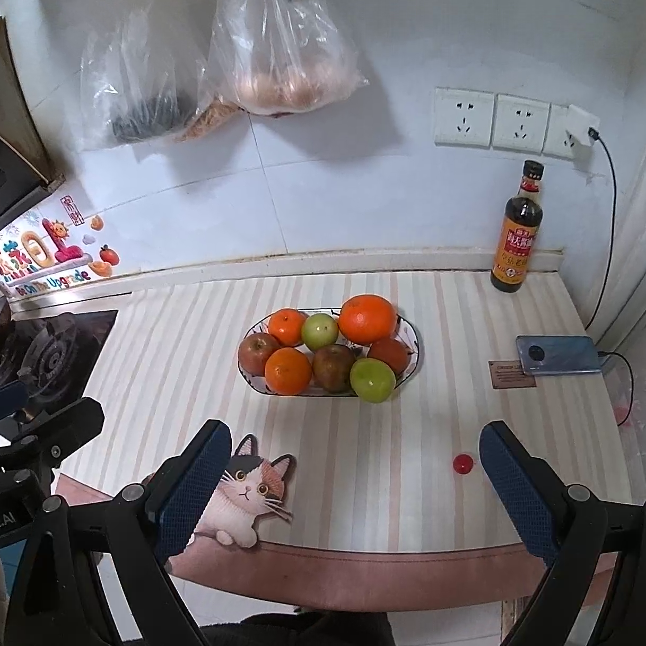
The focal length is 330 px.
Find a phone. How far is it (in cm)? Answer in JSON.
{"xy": [543, 356], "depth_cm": 46.7}
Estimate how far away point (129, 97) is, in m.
0.244
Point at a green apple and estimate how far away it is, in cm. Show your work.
Pixel: (372, 378)
Edge pixels: (350, 369), (392, 390)
Size in the image = √((392 - 350)² + (390 - 369)²) = 47 px
Real size ≈ 5.9 cm
Distance from the camera = focal length · real size / size in the image = 330 · 5.9 / 47 = 41.4 cm
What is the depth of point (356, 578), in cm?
31.7
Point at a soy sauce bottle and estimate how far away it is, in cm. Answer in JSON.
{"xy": [522, 215], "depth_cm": 44.0}
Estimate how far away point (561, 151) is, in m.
0.387
